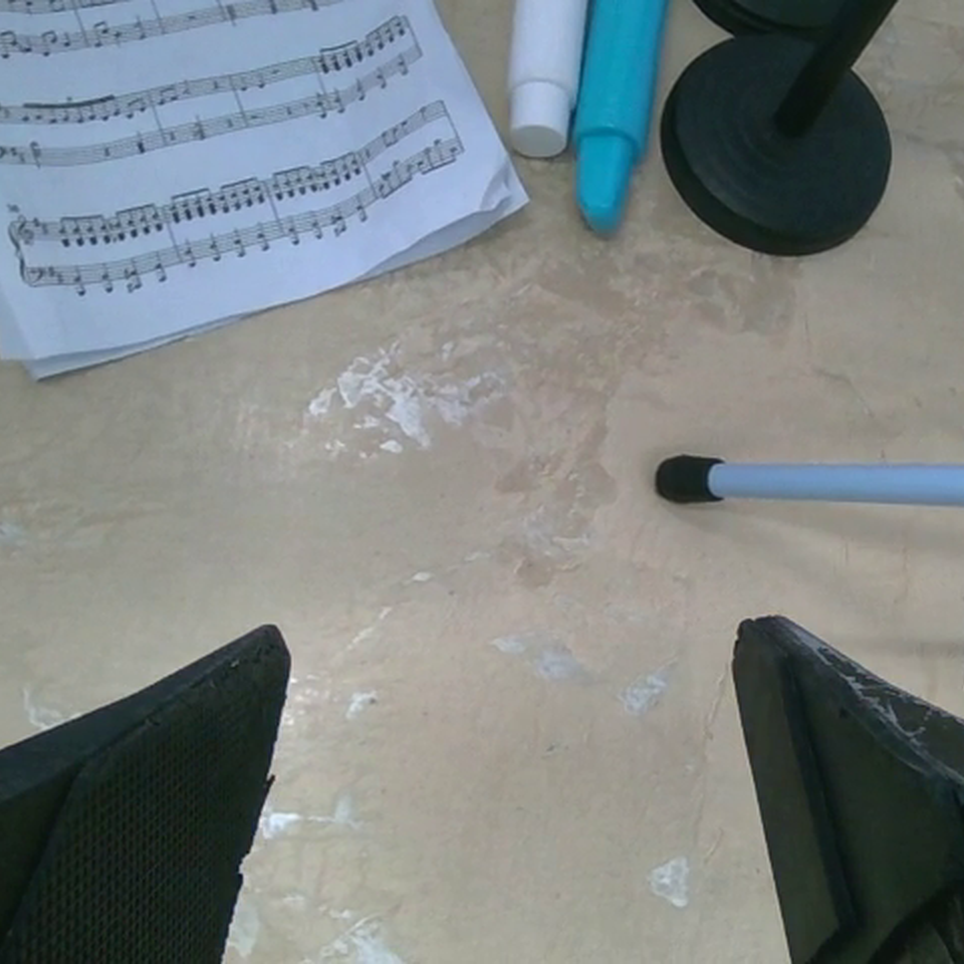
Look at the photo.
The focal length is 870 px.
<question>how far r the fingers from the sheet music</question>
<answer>About 29.4 cm</answer>
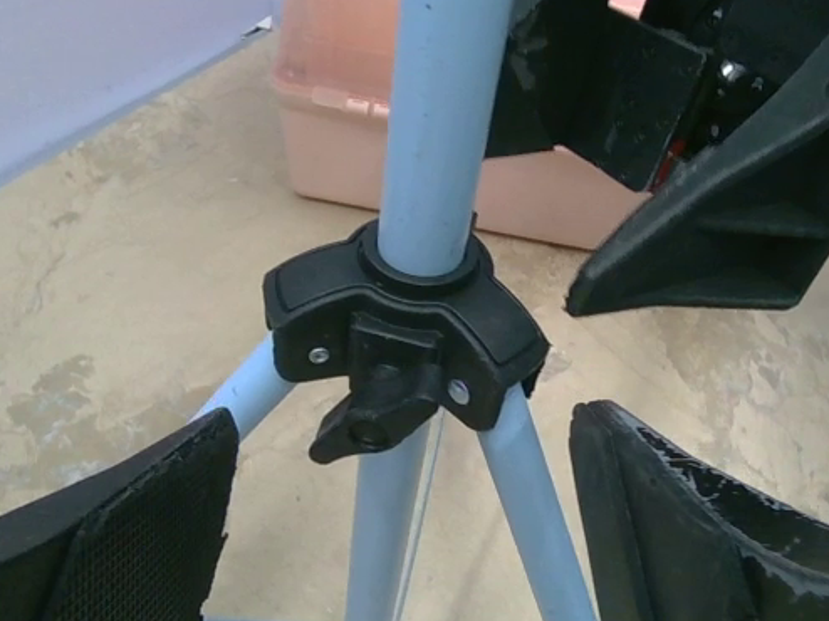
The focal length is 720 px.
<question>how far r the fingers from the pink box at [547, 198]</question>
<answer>About 43.9 cm</answer>
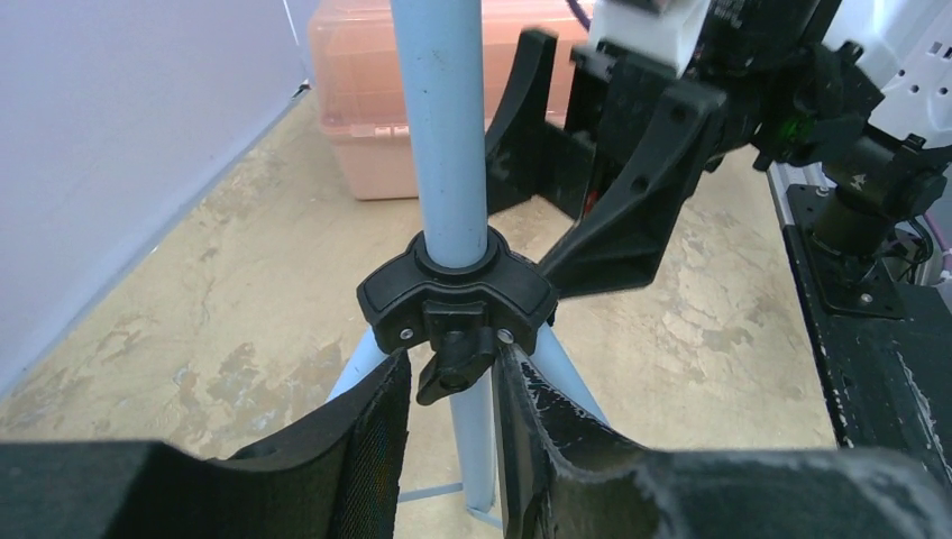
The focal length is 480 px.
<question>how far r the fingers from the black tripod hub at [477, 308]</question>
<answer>About 1.8 cm</answer>
